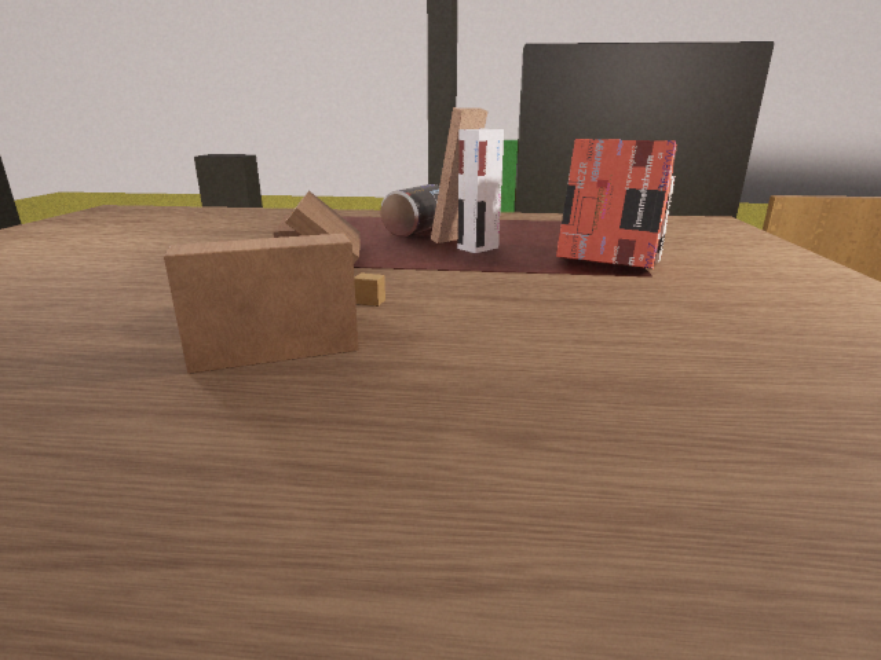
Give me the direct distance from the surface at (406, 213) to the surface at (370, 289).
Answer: 12.4 inches
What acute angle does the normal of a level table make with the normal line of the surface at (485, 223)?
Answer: 90 deg
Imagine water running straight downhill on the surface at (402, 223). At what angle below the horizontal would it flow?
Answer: 90 deg
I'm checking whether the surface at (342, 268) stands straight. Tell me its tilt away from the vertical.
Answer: 0 deg
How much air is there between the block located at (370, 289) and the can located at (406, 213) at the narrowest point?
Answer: 11.2 inches
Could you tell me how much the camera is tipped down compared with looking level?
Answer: 23 deg
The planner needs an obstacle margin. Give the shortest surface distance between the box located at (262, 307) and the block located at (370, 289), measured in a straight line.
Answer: 3.1 inches
